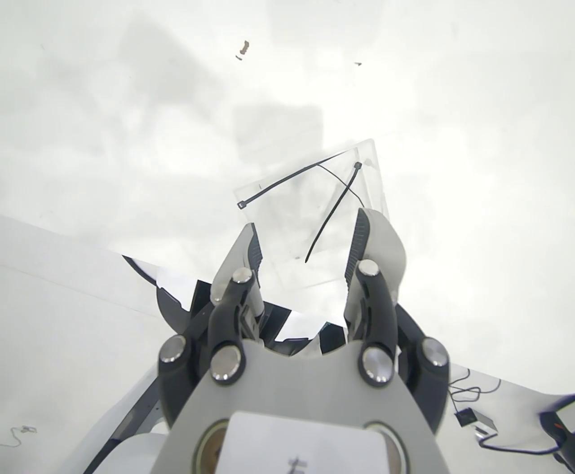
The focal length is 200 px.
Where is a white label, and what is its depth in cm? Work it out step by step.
Pixel: (258, 443)
Edges: (223, 442), (385, 442)
Apparent span = 385 − 223 = 162 px
True span ≈ 3.7 cm
Distance = focal length × true span ÷ apparent span = 200 × 3.7 ÷ 162 = 4.6 cm
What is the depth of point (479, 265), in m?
0.192
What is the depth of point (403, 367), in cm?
6.5
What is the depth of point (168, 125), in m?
0.157
